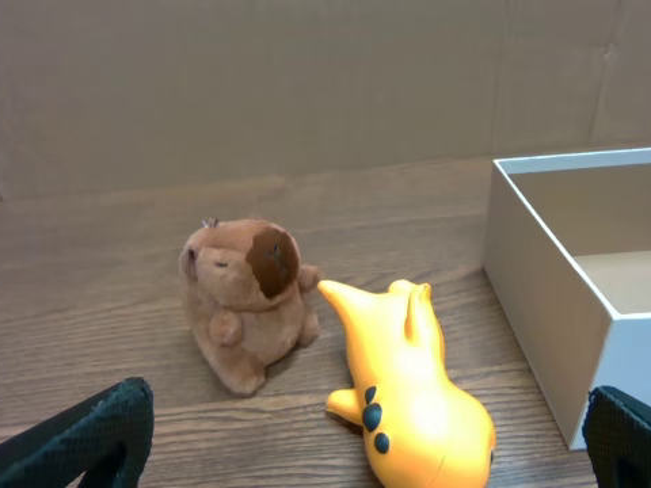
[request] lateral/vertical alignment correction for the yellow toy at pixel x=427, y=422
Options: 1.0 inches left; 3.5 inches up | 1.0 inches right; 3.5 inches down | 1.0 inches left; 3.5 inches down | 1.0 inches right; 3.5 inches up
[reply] 1.0 inches right; 3.5 inches down
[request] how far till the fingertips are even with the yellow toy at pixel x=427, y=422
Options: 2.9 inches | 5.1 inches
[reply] 2.9 inches
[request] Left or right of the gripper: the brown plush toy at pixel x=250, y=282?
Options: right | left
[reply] left
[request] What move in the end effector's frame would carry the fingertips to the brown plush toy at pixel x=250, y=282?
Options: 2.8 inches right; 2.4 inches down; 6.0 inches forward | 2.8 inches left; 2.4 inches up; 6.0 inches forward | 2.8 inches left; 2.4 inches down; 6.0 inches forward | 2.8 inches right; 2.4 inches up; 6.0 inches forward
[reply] 2.8 inches left; 2.4 inches down; 6.0 inches forward
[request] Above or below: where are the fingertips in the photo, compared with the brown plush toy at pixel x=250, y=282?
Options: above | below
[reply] below
